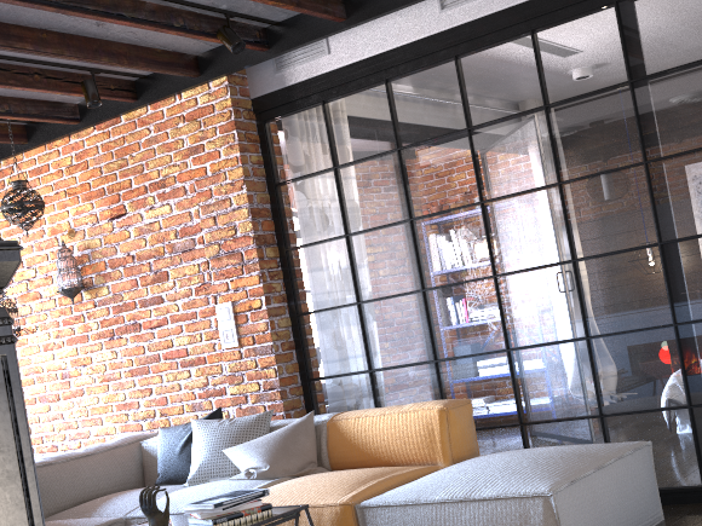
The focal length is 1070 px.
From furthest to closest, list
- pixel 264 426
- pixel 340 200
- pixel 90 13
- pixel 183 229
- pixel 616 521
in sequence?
pixel 183 229, pixel 340 200, pixel 264 426, pixel 90 13, pixel 616 521

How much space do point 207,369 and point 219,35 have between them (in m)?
1.94

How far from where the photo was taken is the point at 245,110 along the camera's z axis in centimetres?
612

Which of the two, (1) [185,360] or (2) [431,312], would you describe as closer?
(2) [431,312]

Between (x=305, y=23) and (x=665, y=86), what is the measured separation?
6.23 feet

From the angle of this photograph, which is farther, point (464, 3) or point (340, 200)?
point (340, 200)

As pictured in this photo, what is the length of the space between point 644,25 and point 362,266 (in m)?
1.92

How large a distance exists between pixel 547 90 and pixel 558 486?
6.89 feet

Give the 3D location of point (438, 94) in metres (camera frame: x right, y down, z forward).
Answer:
(0.45, -0.86, 5.50)

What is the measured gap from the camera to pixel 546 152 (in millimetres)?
5166

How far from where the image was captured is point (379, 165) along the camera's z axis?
5.72m

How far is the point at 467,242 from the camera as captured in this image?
5436 mm

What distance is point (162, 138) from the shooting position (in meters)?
6.36

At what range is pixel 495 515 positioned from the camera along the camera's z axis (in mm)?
3899

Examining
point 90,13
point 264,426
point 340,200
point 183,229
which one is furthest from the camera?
point 183,229

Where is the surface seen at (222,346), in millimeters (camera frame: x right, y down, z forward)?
(-737, 479, 6140)

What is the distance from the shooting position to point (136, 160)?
649 centimetres

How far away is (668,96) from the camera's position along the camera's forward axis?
4.81 meters

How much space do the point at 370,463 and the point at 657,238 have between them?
1.71 meters

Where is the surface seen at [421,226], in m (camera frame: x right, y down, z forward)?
(0.37, -0.19, 5.59)

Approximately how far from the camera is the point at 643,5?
4864 mm

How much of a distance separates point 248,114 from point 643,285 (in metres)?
2.47
